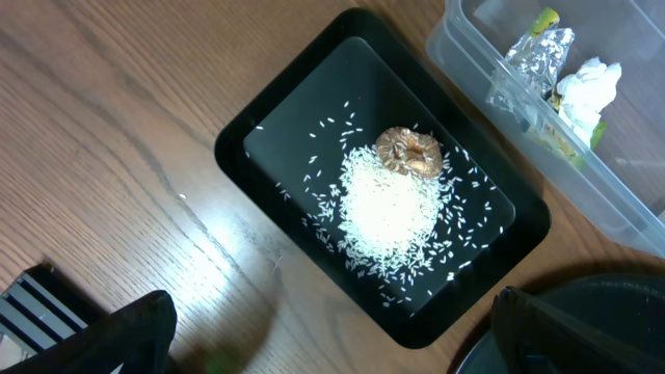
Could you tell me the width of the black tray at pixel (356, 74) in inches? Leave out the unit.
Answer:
7.7
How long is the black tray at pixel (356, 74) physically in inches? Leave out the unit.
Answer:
11.0
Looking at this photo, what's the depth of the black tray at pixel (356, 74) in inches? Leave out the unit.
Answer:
12.6
